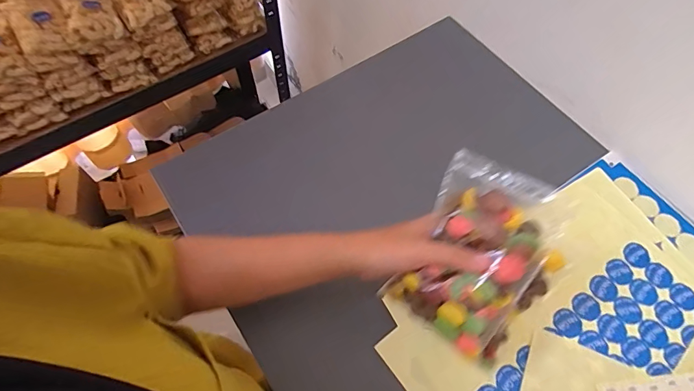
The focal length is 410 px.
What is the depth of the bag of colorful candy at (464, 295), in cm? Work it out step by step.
Opposite edges: (528, 175), (438, 335)
Physical span ≈ 15.1 cm
Apparent span = sqrt((528 - 438)^2 + (335 - 175)^2) = 184 px
Depth = focal length * physical span / apparent span = 410 * 15.1 / 184 = 33.6 cm
